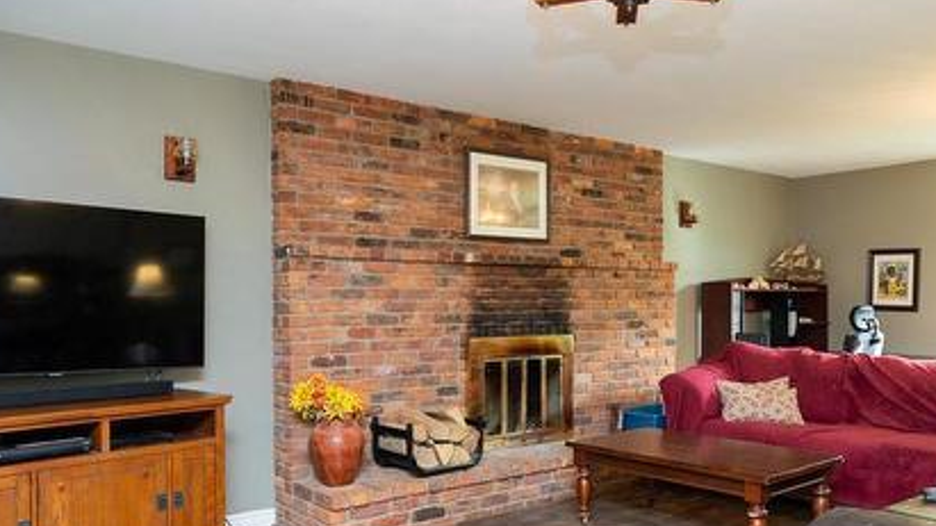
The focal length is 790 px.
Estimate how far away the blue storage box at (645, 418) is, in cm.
534.4
